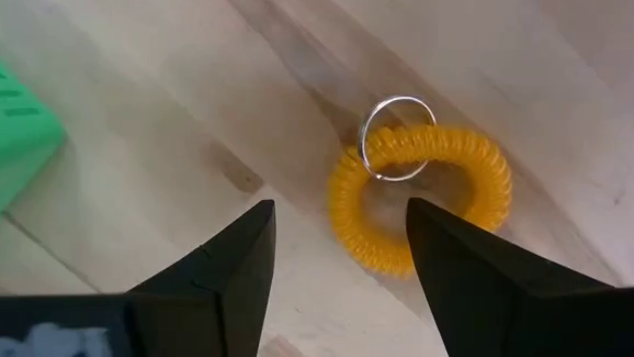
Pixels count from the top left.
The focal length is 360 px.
If an object at the centre and the green tray seen at (14,133) were listed from right to left, would the green tray seen at (14,133) be listed before or after the centre object? after
If you kept only the pixel columns with index below width / 2, would the orange spring keychain seen at (421,143) still be visible? no
